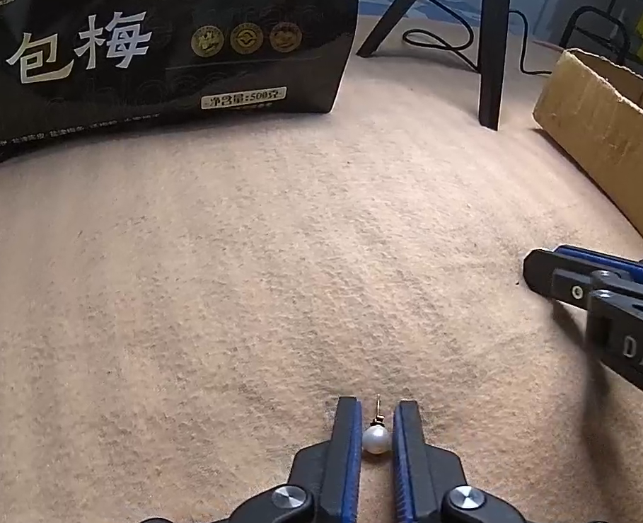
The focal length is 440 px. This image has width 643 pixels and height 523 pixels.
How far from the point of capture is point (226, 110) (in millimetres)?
219

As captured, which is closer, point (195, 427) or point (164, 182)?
point (195, 427)

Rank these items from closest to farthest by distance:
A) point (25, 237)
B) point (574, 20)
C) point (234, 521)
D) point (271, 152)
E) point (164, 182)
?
point (234, 521)
point (25, 237)
point (164, 182)
point (271, 152)
point (574, 20)

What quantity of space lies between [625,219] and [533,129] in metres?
0.103

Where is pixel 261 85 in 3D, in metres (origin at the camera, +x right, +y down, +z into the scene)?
(-0.033, -0.093, 0.216)

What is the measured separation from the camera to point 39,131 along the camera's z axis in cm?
18.6

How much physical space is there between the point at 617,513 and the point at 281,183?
18.1 centimetres

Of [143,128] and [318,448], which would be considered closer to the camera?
[318,448]

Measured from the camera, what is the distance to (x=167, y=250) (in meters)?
0.152

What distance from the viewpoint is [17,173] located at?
17.6 cm

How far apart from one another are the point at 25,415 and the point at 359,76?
0.931 ft

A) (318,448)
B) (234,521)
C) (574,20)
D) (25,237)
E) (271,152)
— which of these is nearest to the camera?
(234,521)

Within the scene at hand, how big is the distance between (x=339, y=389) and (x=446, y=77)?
0.967 ft

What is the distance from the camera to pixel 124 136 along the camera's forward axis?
20.3cm

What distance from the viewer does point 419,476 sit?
3.09 inches

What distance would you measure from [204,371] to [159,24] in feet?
0.545

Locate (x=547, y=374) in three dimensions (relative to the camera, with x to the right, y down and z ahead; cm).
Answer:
(7.8, 3.9, 13.3)

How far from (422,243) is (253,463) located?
108mm

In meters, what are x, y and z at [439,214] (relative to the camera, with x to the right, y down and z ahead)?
(0.052, -0.022, 0.188)

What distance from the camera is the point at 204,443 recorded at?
0.106m

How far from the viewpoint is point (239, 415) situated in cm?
11.3

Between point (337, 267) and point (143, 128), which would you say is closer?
point (337, 267)

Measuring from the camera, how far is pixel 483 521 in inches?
2.48
